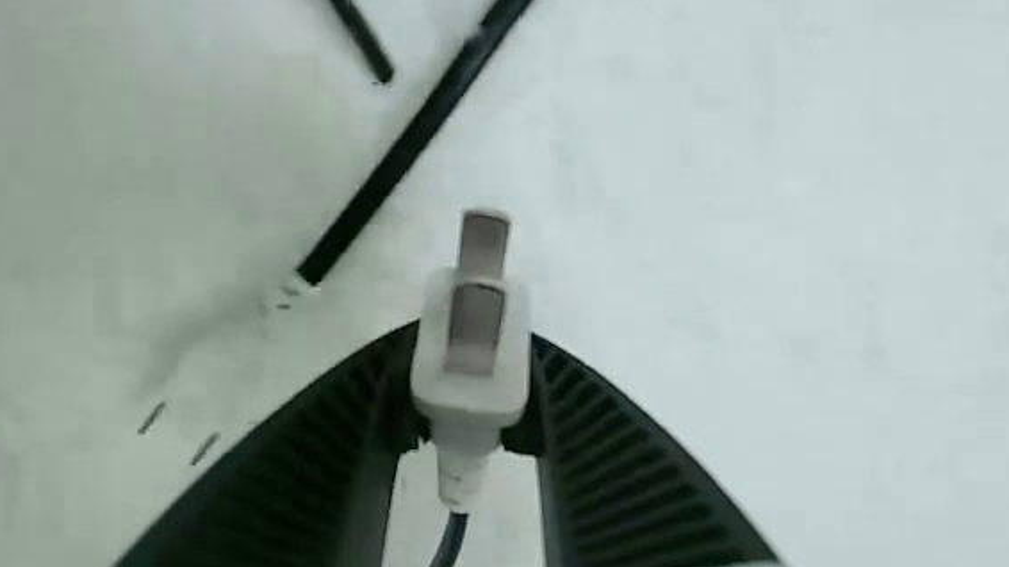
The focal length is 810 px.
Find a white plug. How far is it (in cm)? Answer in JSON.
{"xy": [475, 334], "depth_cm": 11.7}
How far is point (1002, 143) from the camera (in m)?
0.15
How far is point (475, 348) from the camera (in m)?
0.12
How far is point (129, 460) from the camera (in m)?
0.19
